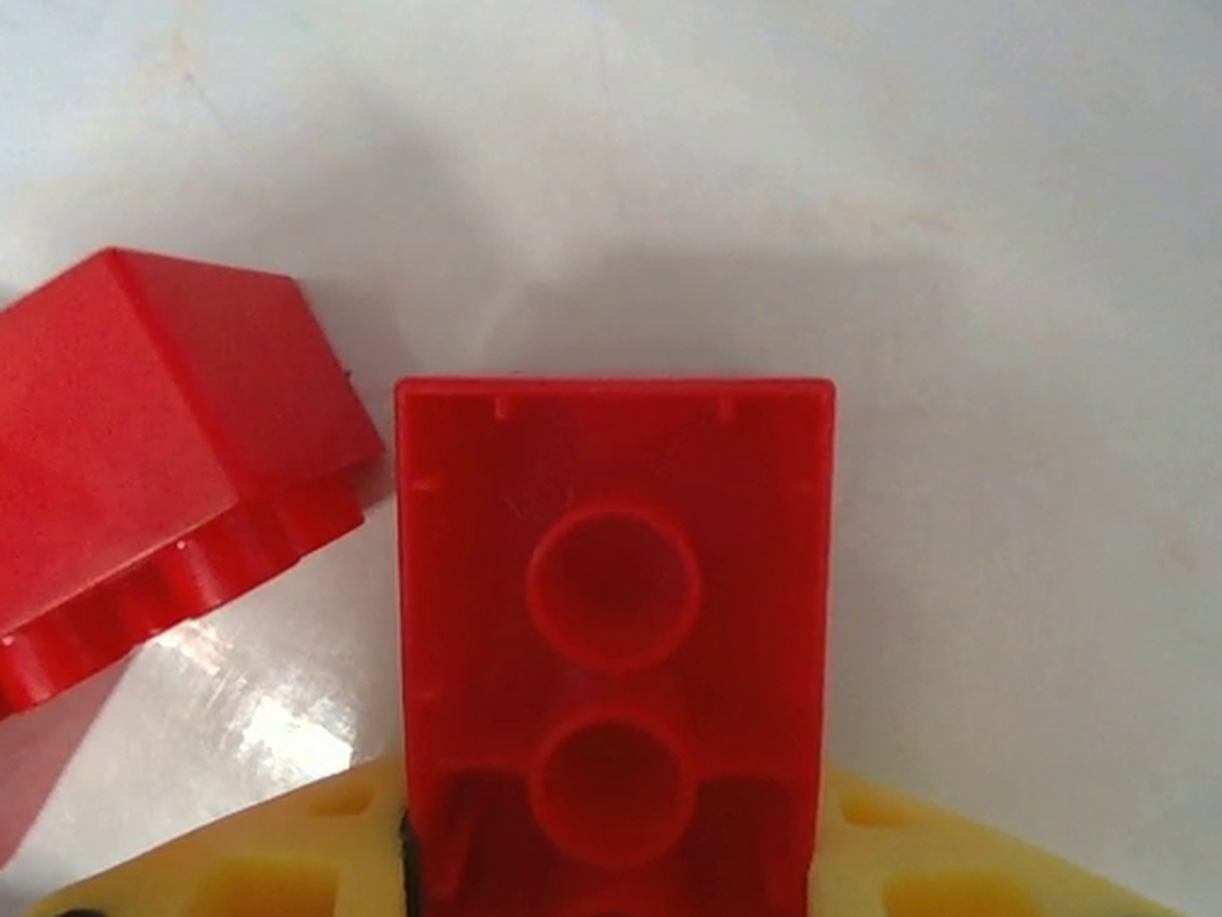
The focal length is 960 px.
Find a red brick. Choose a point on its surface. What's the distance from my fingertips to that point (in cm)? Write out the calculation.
Where the fingertips would meet: pixel (610, 814), depth ≈ 9.4 cm
Red brick: pixel (614, 617), depth ≈ 7.2 cm
Forward = object depth - fingertip depth = 7.2 - 9.4 = -2.2 cm
Right of the fingertips ≈ 0.0 cm
Down from the fingertips ≈ -2.3 cm
Distance = sqrt(forward^2 + right^2 + down^2) = sqrt((-2.2)^2 + 0.0^2 + (-2.3)^2) = 3.2 cm
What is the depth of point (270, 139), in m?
0.091
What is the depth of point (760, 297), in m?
0.089
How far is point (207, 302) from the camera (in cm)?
7.1
